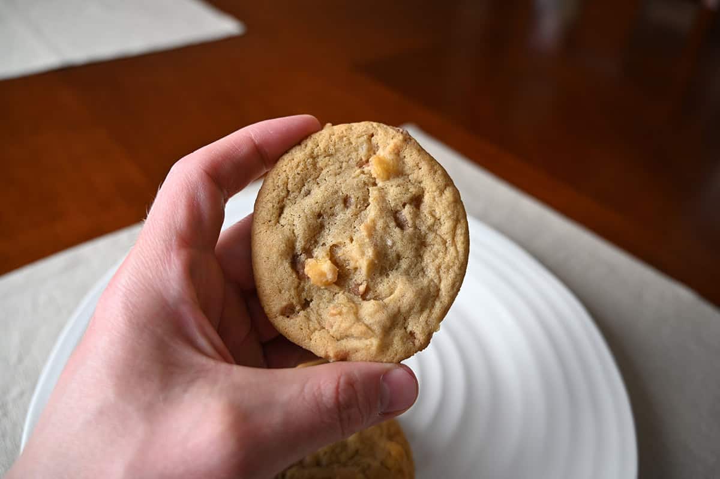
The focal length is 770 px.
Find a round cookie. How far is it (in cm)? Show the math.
Location: (357, 242)
Endpoints: (356, 123), (362, 359)
Size in pixels = √((362 - 356)² + (359 - 123)²) = 236 px
Actual size ≈ 7.0 cm
Distance = focal length · actual size / size in pixels = 770 · 7.0 / 236 = 22.8 cm
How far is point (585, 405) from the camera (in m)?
0.260
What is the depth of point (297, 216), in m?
0.232
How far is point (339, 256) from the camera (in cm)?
22.7
